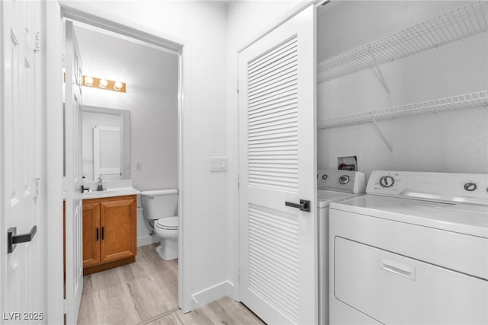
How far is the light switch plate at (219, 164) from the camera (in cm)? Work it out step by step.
Edges: (210, 164), (227, 164)
Physical span ≈ 14.5 cm
Apparent span = 227 - 210 = 17 px
Focal length ≈ 230 px
Depth = focal length · physical span / apparent span = 230 · 14.5 / 17 = 196.2 cm
